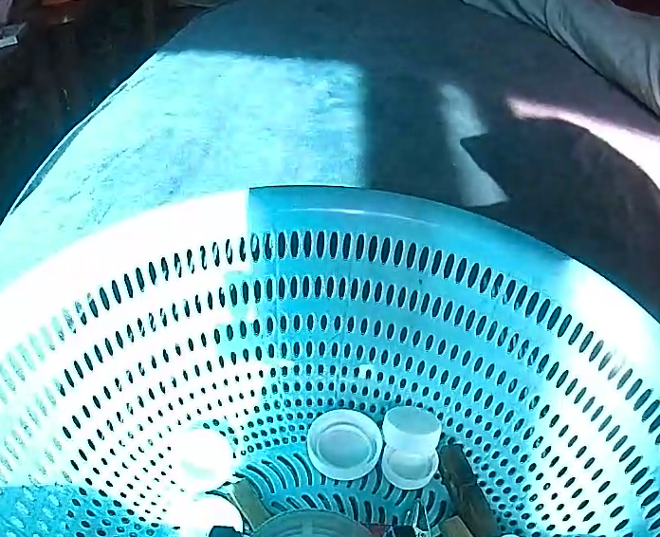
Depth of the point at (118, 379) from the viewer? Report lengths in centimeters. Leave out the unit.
26.5

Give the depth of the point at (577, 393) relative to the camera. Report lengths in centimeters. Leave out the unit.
26.6

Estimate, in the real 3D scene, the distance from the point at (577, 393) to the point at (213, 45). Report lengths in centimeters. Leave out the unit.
65.4

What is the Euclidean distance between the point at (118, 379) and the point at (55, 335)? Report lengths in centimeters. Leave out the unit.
4.3

